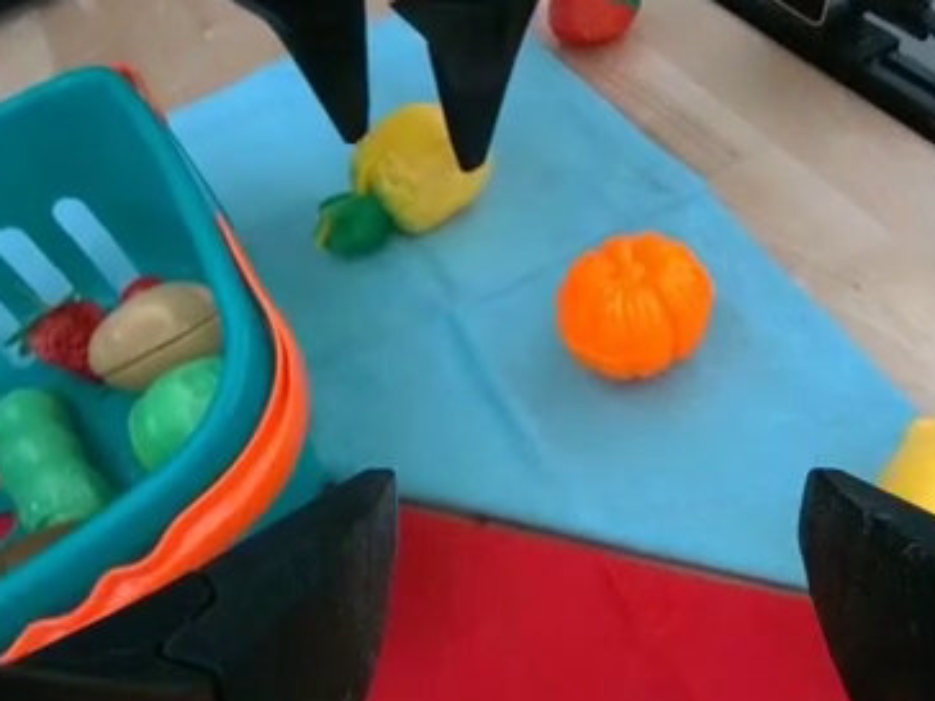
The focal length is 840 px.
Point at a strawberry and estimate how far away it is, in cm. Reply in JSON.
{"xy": [55, 335], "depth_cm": 33.4}
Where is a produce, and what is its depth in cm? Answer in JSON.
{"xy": [638, 291], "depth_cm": 27.1}
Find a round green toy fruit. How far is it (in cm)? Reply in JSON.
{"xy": [170, 409], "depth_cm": 26.5}
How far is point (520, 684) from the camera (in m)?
0.237
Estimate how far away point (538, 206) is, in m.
0.358
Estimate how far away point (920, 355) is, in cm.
28.0
